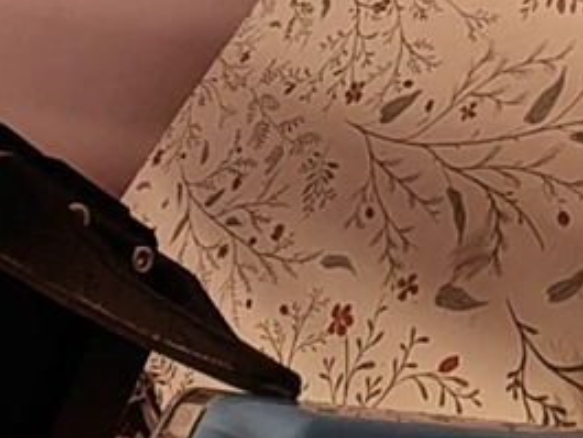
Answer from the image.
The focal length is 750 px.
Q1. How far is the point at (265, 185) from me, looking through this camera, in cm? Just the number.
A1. 52.1

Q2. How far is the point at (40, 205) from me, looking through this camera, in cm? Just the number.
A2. 14.9

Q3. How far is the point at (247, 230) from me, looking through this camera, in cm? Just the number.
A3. 51.1

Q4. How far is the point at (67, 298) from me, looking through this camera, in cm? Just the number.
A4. 14.0

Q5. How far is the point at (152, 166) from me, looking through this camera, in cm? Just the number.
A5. 68.1

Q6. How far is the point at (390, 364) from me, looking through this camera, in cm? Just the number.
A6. 36.3

